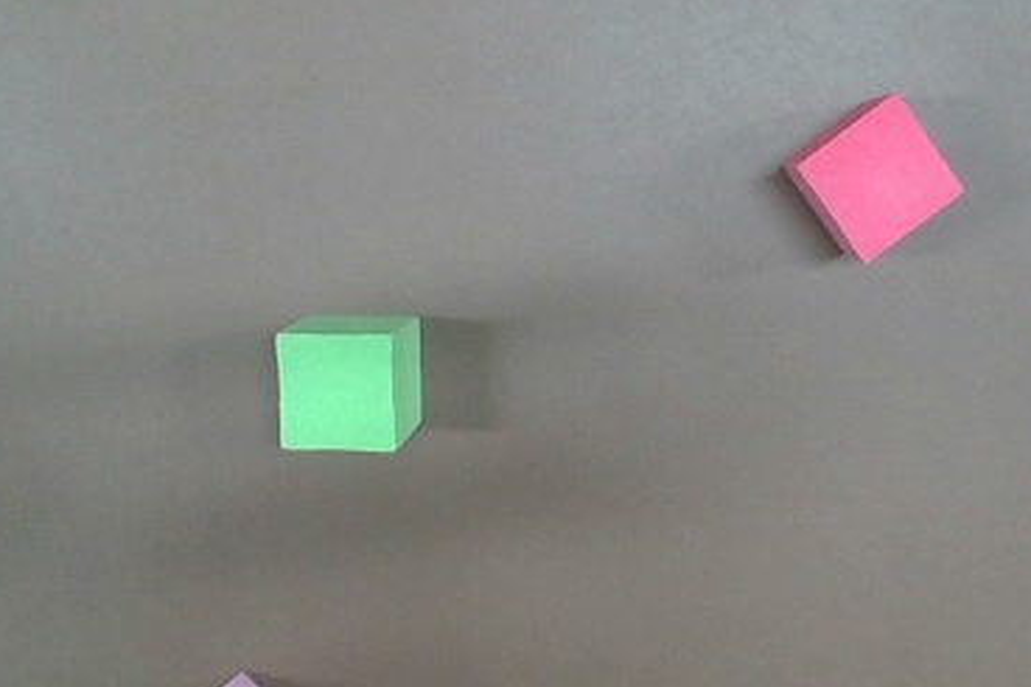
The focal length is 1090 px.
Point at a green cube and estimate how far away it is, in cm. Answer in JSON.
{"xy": [346, 388], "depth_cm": 54.1}
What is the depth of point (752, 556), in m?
0.614
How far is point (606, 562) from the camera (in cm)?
61.7
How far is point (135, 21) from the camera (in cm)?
57.4
